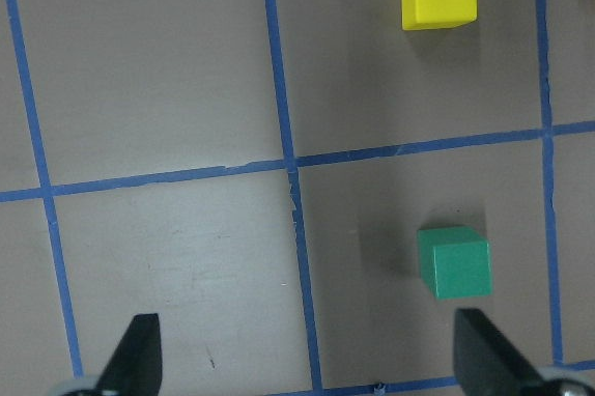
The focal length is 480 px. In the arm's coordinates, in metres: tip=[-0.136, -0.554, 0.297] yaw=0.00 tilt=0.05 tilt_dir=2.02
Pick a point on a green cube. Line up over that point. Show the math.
Green cube: pixel (455, 261)
Going straight down, the gripper lands at: (287, 186)
Error right in the image ≈ 0.143 m
Error up in the image ≈ -0.061 m
Image right, in the arm's axes = (cos(yaw), sin(yaw)) = (cos(0.00), sin(0.00)) = (1.000, 0.000)
Image up, in the arm's axes = (-sin(yaw), cos(yaw)) = (0.000, 1.000)
Move = error right × image right + error up × image up = 0.143 × (1.000, 0.000) + (-0.061) × (0.000, 1.000) = (0.143, -0.061) m
Target = tip + move = (-0.136, -0.554) + (0.143, -0.061) = (0.007, -0.615) m
Distance to move = √(0.143² + (-0.061)²) = 0.155 m
Lined up already (within 0.02 m)? 0.155 ≥ 0.02, so no
